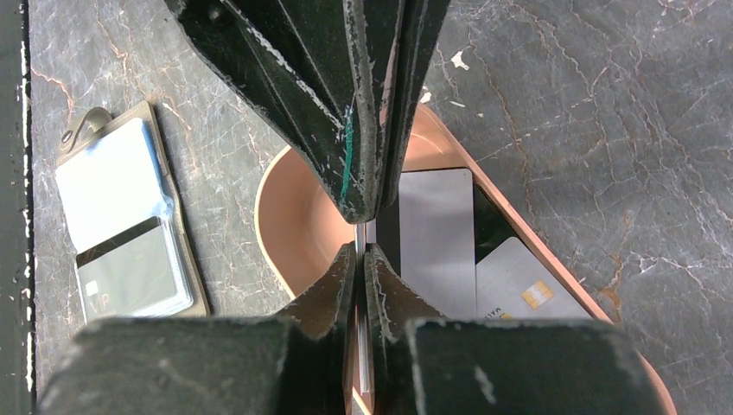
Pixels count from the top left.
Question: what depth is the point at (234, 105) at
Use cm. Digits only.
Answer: 24.0

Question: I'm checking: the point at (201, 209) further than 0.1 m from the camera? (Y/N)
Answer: Y

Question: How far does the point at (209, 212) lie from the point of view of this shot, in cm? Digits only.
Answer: 24.4

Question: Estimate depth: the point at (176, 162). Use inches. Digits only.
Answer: 10.1

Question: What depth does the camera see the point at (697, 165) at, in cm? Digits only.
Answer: 15.6

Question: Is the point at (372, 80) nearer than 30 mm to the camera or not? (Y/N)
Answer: N

